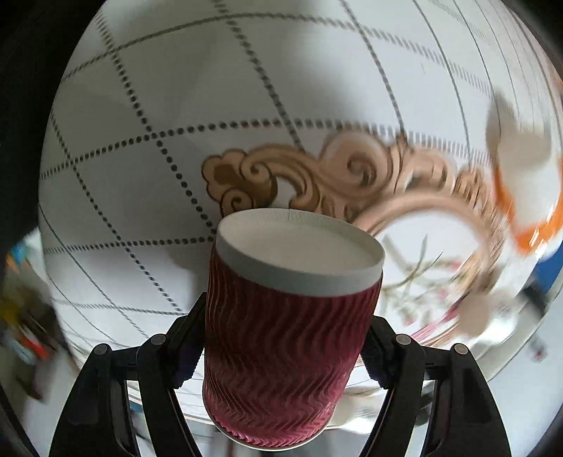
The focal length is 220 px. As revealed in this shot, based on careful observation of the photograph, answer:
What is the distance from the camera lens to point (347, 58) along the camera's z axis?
87 millimetres

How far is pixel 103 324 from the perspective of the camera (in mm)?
187

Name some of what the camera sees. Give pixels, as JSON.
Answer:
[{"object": "dark red ribbed paper cup", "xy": [285, 333]}]

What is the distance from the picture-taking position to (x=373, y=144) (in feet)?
0.406

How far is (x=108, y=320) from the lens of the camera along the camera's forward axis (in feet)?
0.595

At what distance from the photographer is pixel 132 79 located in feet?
0.259

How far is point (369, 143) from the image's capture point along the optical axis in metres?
0.123
